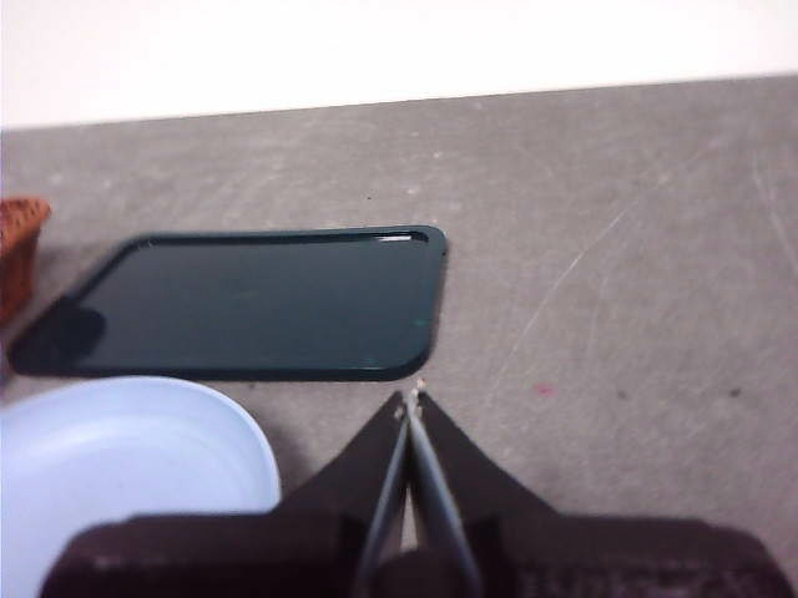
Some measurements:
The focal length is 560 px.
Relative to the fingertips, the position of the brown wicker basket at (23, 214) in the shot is higher.
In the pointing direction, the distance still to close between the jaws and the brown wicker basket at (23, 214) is 10.4 in.
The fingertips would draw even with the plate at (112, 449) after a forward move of 5.3 in.
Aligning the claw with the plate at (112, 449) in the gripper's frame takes 5.9 in to the left and 4.1 in down.
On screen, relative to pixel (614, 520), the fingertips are higher.
